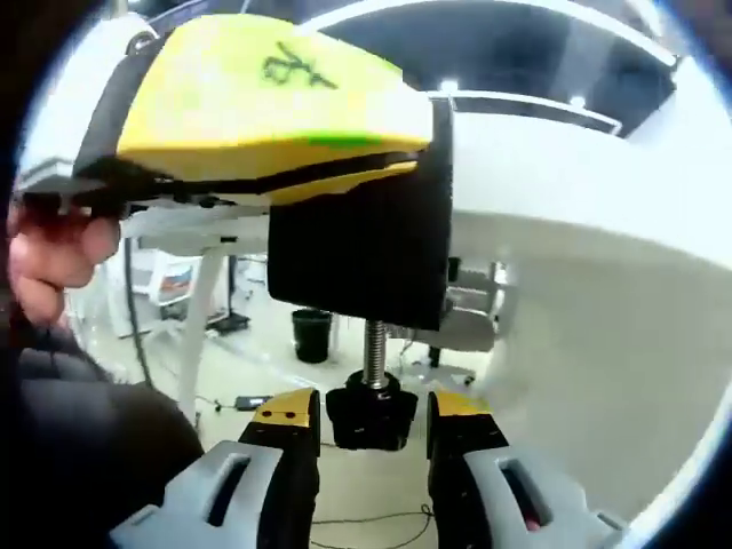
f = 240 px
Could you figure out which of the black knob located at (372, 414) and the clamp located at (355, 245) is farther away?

The black knob.

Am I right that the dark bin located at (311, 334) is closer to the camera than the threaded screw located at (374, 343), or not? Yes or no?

No.

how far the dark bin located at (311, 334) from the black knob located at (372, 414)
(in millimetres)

1291 mm.

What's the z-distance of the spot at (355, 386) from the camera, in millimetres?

83 mm.

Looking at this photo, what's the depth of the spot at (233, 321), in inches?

62 in.

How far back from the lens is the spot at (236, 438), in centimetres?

61 cm.

